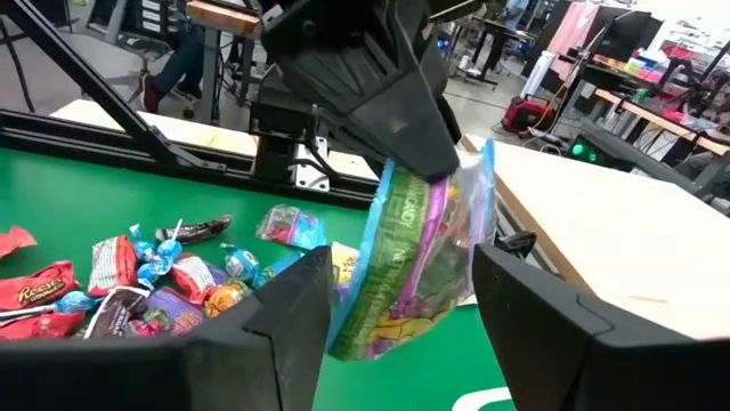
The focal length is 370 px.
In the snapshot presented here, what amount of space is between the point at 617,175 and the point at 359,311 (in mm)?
1166

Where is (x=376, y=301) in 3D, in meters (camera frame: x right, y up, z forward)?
(0.004, -0.029, 0.110)

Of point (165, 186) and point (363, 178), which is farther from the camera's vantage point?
point (363, 178)

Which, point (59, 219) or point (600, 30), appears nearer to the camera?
point (59, 219)

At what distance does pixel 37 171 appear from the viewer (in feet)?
1.47

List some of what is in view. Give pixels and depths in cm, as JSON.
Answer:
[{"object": "blue-and-green candy packet", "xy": [413, 254], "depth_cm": 10.7}]

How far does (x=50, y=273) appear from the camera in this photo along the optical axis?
0.32m

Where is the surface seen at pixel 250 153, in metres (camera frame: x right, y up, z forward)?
(-0.186, 0.084, 0.608)

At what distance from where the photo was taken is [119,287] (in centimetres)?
31.9

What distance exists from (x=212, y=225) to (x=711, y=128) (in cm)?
334.7

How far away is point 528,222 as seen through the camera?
0.66 meters

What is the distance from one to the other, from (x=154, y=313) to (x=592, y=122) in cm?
395.6

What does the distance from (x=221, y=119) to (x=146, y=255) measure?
2047 millimetres

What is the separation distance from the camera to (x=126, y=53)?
2166mm

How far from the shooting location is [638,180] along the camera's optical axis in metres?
1.04

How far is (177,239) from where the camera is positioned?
403mm

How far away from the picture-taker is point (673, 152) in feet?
10.03

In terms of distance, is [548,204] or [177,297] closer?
[177,297]
